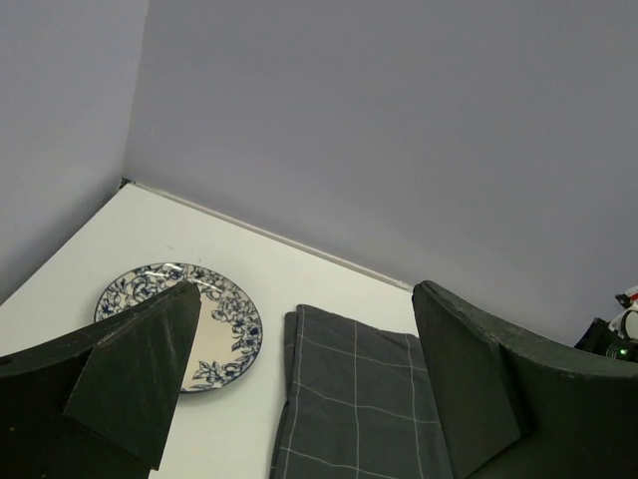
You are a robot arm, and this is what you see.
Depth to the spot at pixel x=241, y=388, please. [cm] Depth: 49.8 cm.
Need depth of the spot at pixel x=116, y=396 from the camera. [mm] I'd estimate 91 mm.
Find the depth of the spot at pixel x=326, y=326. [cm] I'd say 63.5 cm.
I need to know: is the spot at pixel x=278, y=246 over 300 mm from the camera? yes
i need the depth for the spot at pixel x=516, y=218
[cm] It's roughly 77.4 cm from the lens.
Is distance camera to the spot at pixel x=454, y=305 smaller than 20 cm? yes
